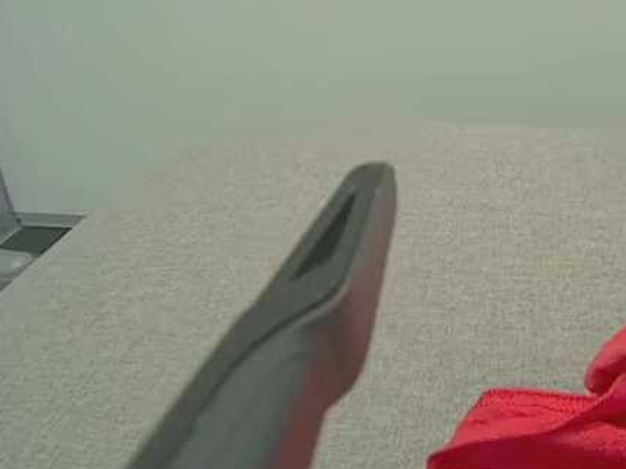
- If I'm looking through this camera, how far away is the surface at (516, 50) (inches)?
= 30.4
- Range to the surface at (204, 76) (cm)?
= 92.2
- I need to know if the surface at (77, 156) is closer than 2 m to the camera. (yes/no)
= yes
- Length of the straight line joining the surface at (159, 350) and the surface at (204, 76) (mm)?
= 624
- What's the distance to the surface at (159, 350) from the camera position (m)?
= 0.353
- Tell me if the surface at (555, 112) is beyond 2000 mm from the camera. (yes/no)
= no
